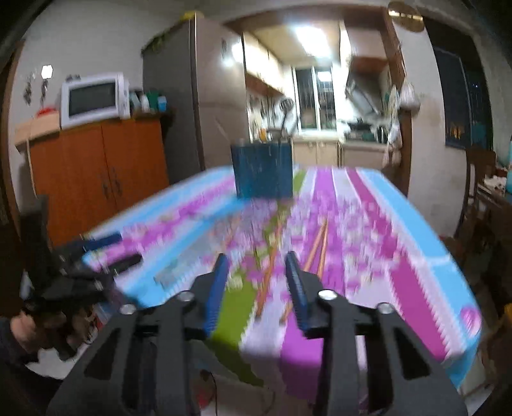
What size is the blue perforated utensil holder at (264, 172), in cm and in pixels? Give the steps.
True size: about 14.0 cm
Opposite edges: (234, 172), (292, 169)
Apparent size = sqrt((292 - 234)^2 + (172 - 169)^2) = 58 px
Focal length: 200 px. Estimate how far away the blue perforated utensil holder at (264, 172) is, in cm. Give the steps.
Distance from the camera = focal length * true size / apparent size = 200 * 14.0 / 58 = 48.3 cm
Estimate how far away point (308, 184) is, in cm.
58.4
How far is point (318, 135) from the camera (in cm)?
321.1
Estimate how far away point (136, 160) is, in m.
0.902
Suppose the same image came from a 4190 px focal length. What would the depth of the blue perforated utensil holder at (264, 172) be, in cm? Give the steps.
Distance from the camera = focal length * true size / apparent size = 4190 * 14.0 / 58 = 1011.4 cm
